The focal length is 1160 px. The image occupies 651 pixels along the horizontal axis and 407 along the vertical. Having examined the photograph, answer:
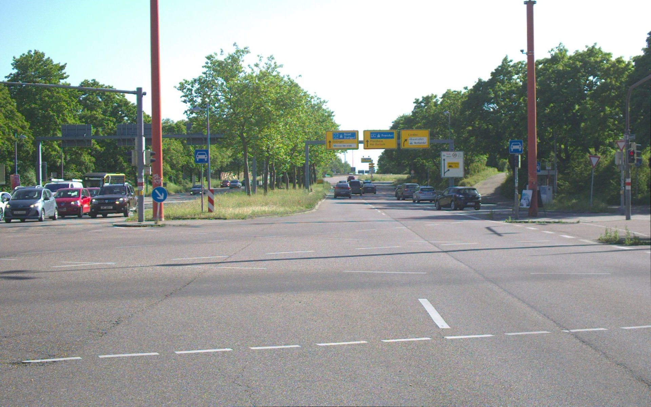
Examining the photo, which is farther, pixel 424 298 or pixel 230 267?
pixel 230 267

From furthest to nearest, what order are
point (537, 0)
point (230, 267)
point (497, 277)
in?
point (537, 0) > point (230, 267) > point (497, 277)

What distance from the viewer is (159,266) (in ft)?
69.5

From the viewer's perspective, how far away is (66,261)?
22.9m

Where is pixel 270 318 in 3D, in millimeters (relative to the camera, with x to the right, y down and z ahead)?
(-607, 1358, 13340)

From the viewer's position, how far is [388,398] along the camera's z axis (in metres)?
8.61

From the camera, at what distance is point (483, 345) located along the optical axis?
11460 mm

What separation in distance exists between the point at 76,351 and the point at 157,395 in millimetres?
2446

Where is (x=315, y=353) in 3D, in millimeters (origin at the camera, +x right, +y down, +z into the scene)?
(-77, 1442, 10976)

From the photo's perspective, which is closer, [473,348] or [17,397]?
[17,397]

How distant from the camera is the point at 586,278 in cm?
1882

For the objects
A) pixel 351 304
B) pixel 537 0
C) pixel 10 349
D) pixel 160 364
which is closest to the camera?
pixel 160 364

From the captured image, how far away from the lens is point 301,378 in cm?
954

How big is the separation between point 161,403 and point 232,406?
0.53m

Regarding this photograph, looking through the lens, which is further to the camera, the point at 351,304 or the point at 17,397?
the point at 351,304

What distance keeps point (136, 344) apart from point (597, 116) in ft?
216

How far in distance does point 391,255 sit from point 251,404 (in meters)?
16.8

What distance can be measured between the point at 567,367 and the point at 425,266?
38.5ft

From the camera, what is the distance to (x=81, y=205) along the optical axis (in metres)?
56.8

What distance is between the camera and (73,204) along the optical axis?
56.8 metres

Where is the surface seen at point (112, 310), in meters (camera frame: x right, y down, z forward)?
(-2.58, 1.36, 14.23)

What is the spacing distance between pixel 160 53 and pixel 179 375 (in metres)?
39.7

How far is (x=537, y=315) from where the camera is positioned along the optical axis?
45.4ft
